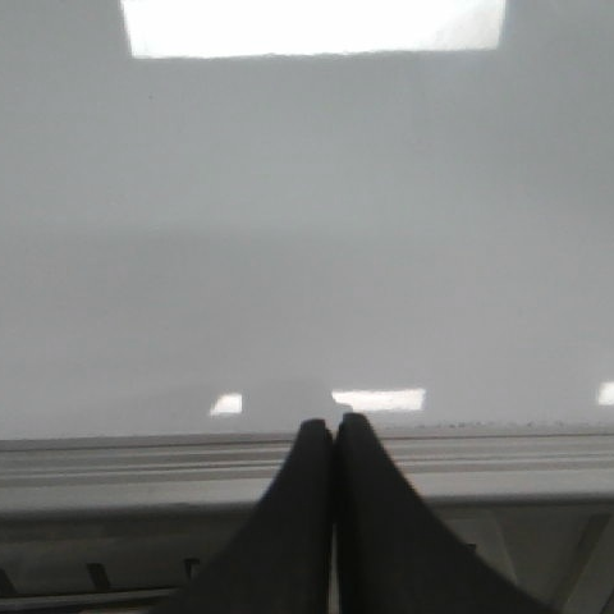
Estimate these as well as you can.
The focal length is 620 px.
Question: In the direction the gripper is pointing, how far off is the board at column 333, row 218? In inches, please.
Answer: 3.4 inches.

Question: Alignment to the board at column 333, row 218, two components please: lateral and vertical. In inches, please.
Answer: Left by 0.0 inches; up by 1.0 inches.

